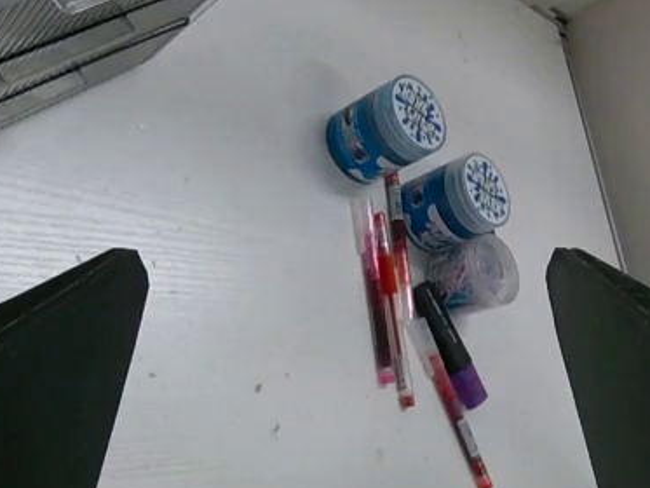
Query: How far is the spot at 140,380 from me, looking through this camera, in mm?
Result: 377 millimeters
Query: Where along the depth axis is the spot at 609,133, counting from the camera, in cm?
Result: 94.3 centimeters
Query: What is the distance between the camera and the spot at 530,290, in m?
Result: 0.674 meters
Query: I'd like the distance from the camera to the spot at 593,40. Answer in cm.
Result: 97.8 centimeters
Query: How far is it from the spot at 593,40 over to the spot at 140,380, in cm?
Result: 86.9 centimeters
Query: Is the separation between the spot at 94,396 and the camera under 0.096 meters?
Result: nope
